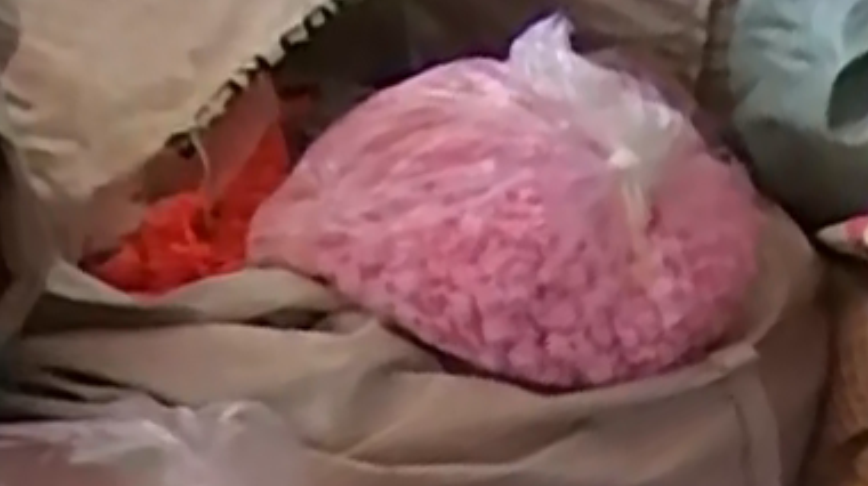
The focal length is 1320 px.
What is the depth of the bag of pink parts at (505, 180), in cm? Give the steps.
Endpoints: (341, 116), (743, 305)
True span ≈ 27.0 cm
Span in the image = √((743 − 341)² + (305 − 116)²) = 444 px
Distance = focal length × true span ÷ span in the image = 1320 × 27.0 ÷ 444 = 80.3 cm
